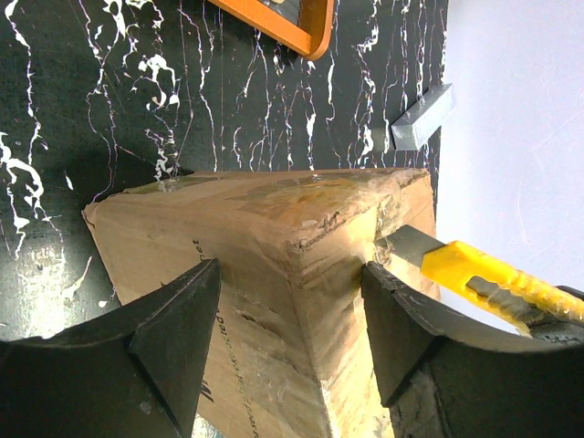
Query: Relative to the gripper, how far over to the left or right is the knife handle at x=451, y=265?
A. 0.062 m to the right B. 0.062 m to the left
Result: A
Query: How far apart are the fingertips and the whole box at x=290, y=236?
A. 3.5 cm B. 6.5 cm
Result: A
